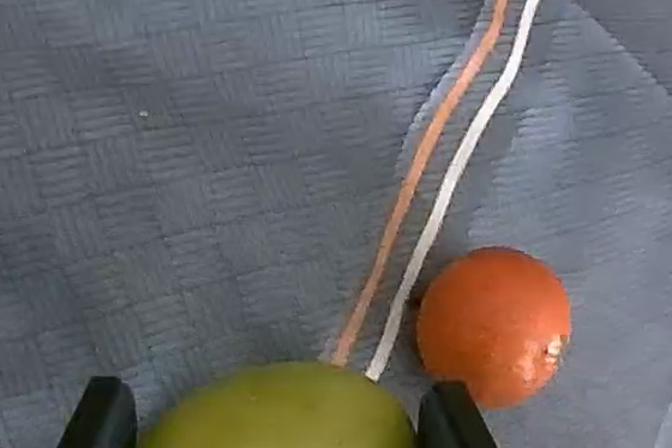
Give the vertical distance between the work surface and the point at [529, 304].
2.5 centimetres
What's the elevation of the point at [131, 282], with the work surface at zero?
0.0 centimetres
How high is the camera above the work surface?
14.6 centimetres
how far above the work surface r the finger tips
2.0 centimetres
